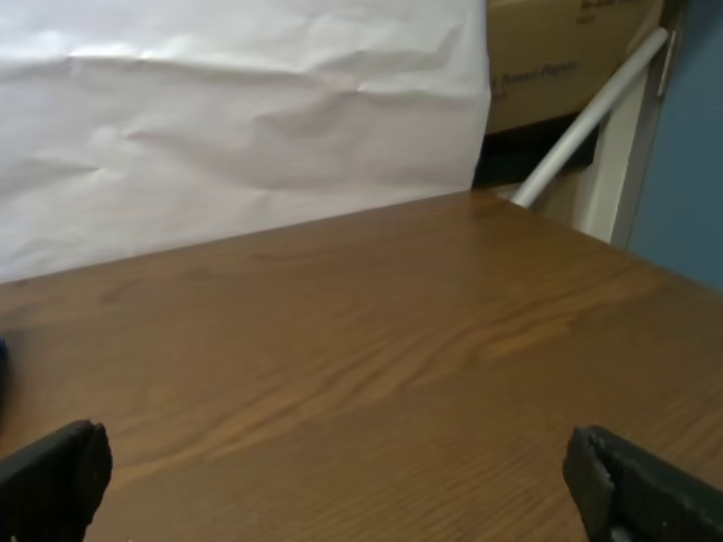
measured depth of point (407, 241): 61.1 cm.
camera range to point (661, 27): 77.2 cm.
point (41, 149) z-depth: 48.2 cm.
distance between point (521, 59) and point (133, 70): 50.1 cm.
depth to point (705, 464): 30.9 cm.
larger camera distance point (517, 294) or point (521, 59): Point (521, 59).
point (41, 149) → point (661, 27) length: 87.1 cm.
